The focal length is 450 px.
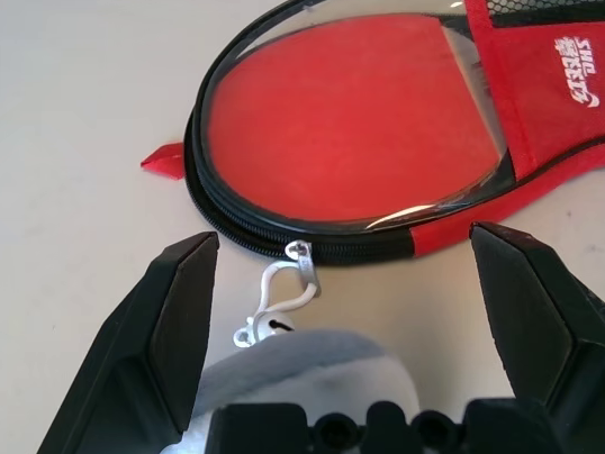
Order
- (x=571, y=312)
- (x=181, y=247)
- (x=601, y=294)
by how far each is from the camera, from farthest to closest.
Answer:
(x=601, y=294) → (x=181, y=247) → (x=571, y=312)

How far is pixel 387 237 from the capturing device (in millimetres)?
198

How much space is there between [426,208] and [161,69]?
0.700ft

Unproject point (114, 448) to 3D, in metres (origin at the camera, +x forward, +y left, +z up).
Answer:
(0.071, 0.030, -0.036)

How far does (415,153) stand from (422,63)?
68mm

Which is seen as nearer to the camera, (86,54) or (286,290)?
(286,290)

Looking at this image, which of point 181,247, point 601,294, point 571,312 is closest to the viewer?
point 571,312

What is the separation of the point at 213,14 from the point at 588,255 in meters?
0.30

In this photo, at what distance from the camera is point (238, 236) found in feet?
0.71

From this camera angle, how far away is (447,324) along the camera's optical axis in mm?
188

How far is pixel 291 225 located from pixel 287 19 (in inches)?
6.04

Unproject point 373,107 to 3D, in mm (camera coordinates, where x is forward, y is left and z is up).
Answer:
(243, -39, 66)

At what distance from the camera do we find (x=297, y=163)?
23.0cm

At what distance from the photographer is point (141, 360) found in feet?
0.25

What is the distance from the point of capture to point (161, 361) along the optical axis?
81 millimetres

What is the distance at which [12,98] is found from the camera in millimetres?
309

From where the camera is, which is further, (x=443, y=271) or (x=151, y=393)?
(x=443, y=271)

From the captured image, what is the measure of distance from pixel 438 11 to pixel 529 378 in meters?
0.26

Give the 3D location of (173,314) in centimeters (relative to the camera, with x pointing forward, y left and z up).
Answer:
(9.0, 2.6, -1.7)

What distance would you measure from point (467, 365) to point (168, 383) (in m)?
0.13

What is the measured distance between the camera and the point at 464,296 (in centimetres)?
19.4

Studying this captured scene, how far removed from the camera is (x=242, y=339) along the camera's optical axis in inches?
7.75

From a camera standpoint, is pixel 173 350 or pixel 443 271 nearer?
pixel 173 350
